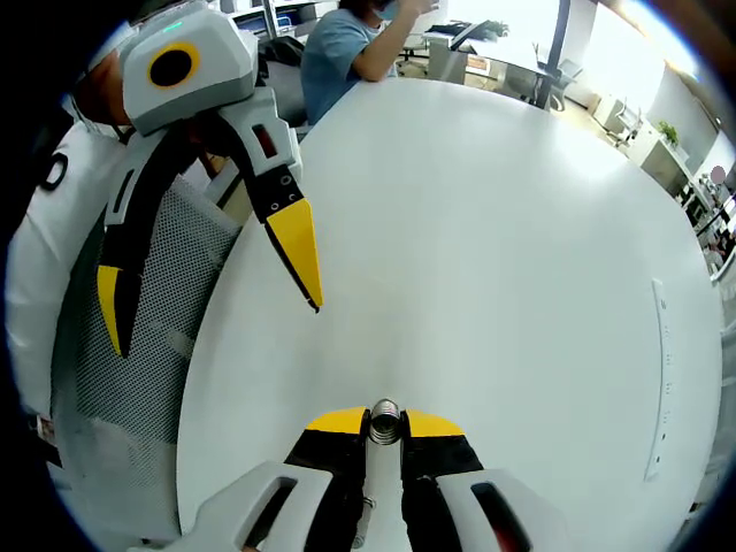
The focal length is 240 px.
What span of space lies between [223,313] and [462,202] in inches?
10.78

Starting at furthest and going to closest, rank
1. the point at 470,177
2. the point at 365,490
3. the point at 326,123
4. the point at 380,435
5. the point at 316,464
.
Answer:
the point at 326,123 → the point at 470,177 → the point at 365,490 → the point at 380,435 → the point at 316,464

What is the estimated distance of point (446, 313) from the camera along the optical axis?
0.197m

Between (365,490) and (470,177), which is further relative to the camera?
(470,177)

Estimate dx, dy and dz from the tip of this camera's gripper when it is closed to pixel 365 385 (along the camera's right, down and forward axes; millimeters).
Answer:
(-14, 9, 53)

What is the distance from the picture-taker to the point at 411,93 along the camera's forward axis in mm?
365

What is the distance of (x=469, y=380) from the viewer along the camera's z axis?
175mm

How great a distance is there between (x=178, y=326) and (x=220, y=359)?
7.4 centimetres

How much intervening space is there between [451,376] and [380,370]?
56 millimetres

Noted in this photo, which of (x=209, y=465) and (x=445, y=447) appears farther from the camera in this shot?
(x=209, y=465)

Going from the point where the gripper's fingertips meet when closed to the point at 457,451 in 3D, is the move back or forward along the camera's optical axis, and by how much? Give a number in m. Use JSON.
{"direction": "back", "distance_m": 0.056}

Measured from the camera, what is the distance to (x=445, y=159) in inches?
10.72

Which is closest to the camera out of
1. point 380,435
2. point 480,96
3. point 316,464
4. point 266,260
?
point 316,464

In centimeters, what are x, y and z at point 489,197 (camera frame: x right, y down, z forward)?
(12.8, -11.2, 24.5)

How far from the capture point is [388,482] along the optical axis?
14.8cm

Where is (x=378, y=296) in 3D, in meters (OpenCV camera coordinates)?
(0.001, 0.002, 0.206)

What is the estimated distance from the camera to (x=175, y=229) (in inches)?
7.19

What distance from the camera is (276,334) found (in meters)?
0.197

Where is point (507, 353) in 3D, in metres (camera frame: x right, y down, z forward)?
(0.109, 0.050, 0.181)

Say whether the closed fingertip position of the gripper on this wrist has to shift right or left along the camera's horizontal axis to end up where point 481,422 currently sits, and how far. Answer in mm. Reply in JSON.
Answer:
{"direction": "right", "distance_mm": 77}

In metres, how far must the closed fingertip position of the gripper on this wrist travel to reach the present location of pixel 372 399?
0.053

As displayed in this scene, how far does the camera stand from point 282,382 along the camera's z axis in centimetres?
18.1

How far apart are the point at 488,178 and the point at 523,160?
9.8 centimetres

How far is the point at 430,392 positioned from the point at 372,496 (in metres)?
0.099

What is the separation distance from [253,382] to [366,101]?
0.476 m

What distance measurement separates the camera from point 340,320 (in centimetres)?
19.9

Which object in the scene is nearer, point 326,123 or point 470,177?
point 470,177
